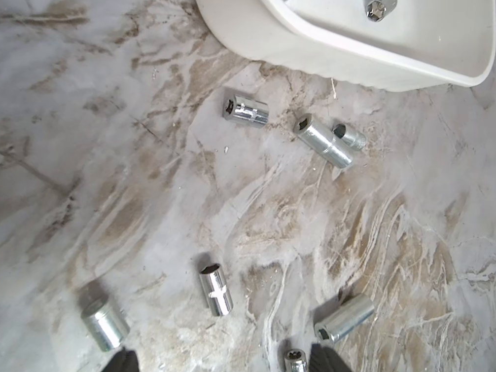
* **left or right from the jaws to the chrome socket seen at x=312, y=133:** Right.
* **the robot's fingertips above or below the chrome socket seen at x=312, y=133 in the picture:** Below.
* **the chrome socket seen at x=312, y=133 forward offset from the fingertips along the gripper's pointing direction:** 14.9 cm.
